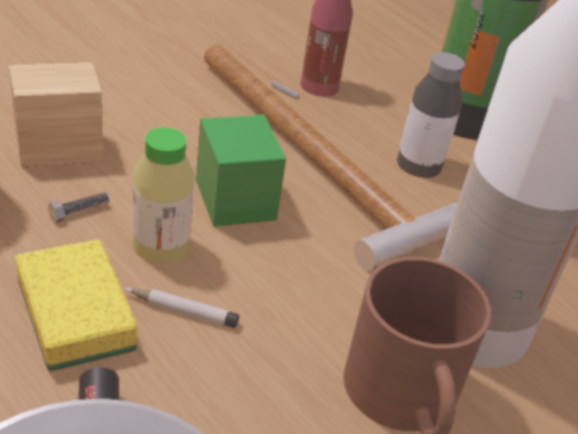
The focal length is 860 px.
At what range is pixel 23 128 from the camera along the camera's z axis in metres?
0.73

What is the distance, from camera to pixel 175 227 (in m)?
0.66

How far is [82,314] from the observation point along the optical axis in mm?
596

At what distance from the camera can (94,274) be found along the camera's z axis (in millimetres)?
628

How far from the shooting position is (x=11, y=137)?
786mm

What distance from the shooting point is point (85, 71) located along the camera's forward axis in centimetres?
75.2

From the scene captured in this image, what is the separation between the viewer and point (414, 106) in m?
0.79

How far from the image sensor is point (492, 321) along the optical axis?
61.0 cm
